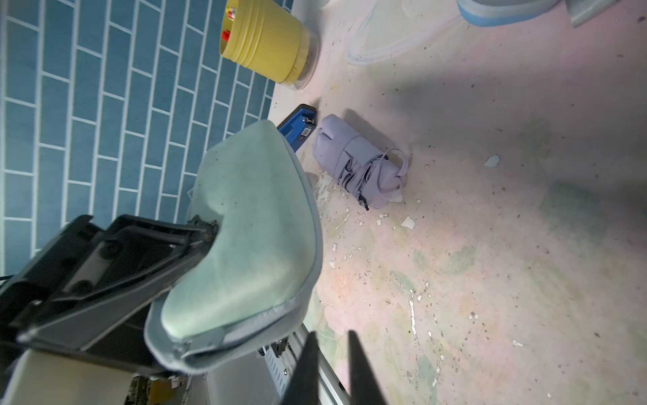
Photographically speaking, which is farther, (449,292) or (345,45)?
(345,45)

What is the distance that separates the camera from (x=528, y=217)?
178mm

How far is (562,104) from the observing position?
17.0 cm

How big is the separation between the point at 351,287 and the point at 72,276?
0.267 m

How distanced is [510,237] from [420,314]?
0.109 m

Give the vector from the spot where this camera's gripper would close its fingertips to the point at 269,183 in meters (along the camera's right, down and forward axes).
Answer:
(-0.032, -0.064, 0.030)

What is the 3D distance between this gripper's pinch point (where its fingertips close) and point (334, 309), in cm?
25.6

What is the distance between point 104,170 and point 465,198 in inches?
27.67

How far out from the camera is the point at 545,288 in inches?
6.54

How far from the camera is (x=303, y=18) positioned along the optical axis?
1.689ft

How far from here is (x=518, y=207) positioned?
183mm

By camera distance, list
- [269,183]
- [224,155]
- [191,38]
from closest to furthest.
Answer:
[269,183]
[224,155]
[191,38]

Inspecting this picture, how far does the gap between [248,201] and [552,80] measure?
241 millimetres

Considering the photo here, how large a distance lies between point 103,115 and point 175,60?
188 millimetres

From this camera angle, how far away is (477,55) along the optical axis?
22.0cm

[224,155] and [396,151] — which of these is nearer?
[224,155]

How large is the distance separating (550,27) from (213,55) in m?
0.634

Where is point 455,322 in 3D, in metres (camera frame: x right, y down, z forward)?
(0.119, 0.097, 0.210)

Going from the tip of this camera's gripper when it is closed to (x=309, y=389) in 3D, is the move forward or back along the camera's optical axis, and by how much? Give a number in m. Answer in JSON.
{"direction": "back", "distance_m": 0.029}

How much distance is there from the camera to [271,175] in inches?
5.12

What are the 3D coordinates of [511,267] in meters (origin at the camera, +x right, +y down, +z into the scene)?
(0.149, 0.043, 0.183)

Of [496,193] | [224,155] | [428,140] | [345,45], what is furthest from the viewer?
[345,45]

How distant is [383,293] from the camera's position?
0.892ft

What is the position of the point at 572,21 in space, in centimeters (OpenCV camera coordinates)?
(18.1, -13.0, 16.8)

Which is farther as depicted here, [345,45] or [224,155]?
[345,45]

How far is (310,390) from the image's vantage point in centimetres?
6.6

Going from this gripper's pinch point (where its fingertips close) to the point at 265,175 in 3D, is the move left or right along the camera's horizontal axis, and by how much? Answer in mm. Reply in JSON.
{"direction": "left", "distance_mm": 35}
